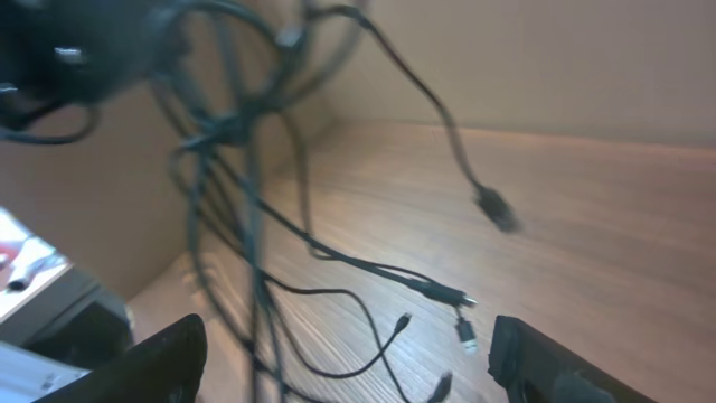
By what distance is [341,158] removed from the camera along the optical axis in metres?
0.950

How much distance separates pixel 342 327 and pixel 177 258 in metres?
0.616

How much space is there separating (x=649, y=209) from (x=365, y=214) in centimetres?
44.8

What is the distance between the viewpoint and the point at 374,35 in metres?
0.788

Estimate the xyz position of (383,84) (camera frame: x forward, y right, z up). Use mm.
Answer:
(894, 71, 286)

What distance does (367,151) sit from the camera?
35.91 inches

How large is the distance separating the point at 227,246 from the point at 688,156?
2.897 feet

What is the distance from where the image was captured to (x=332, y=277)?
0.643 m

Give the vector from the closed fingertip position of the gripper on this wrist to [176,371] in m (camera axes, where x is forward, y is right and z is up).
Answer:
(-0.017, -0.038, -0.002)

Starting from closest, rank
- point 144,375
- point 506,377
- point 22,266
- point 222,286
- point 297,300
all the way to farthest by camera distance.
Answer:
point 144,375 → point 506,377 → point 297,300 → point 222,286 → point 22,266

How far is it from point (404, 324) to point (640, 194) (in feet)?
1.202

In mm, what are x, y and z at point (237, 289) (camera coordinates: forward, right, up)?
(743, -239, -182)

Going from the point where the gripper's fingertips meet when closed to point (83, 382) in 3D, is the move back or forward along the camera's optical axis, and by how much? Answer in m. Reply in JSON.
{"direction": "back", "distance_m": 0.035}

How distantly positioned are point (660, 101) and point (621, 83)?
0.181 ft

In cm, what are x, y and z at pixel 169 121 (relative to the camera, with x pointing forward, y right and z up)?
(89.1, -45.6, 19.6)

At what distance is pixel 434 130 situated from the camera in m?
0.844

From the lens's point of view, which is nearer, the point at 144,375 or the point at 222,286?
the point at 144,375

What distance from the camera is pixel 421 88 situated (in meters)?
0.814

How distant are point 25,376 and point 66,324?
2007 millimetres

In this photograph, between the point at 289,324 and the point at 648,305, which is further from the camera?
the point at 289,324

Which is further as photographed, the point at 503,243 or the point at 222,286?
the point at 222,286

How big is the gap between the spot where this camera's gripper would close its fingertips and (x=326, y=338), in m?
0.490

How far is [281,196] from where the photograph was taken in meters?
0.954

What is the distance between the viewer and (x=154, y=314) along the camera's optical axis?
822 millimetres

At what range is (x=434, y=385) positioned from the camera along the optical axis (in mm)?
428

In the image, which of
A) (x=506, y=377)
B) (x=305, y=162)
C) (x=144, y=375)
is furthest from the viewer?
(x=305, y=162)

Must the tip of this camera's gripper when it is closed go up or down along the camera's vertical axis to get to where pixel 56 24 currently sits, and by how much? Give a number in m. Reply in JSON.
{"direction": "up", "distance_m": 0.101}
